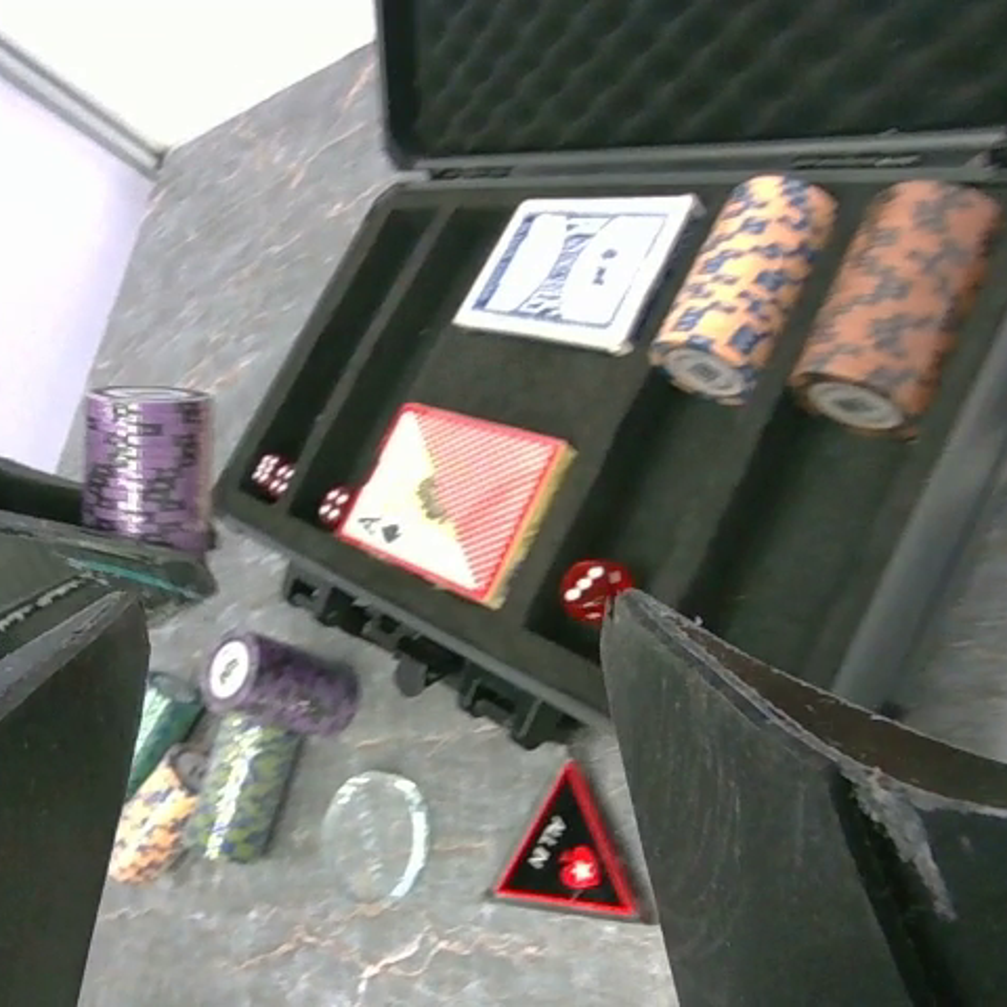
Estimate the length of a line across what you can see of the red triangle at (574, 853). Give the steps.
Actual size ≈ 4.8 cm
Edge pixels: (565, 907), (587, 777)
Apparent size = sqrt((587 - 565)^2 + (907 - 777)^2) = 132 px
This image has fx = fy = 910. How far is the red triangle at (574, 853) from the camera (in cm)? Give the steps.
Depth = focal length * actual size / apparent size = 910 * 4.8 / 132 = 33.1 cm
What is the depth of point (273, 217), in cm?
68.6
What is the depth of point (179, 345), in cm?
71.6
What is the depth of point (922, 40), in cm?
29.7
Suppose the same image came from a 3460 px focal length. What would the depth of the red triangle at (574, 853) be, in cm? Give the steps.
Depth = focal length * actual size / apparent size = 3460 * 4.8 / 132 = 125.8 cm
